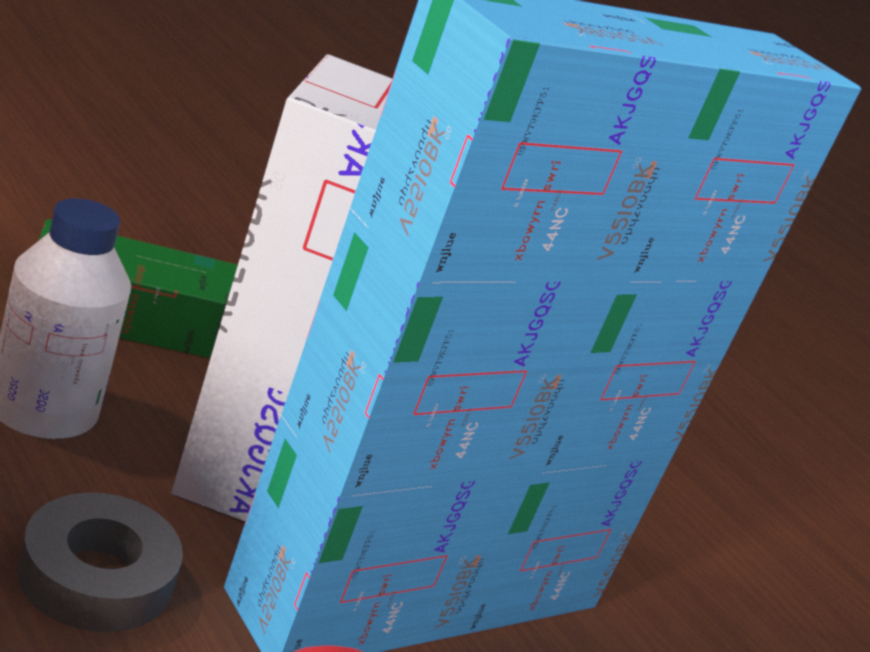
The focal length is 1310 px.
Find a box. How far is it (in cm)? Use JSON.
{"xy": [523, 314], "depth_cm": 50.1}
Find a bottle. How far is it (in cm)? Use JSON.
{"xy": [62, 323], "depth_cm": 60.4}
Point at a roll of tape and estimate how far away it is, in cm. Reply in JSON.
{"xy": [91, 587], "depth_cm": 53.4}
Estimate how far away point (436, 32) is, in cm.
45.0
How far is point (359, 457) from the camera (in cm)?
50.0
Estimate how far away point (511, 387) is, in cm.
52.3
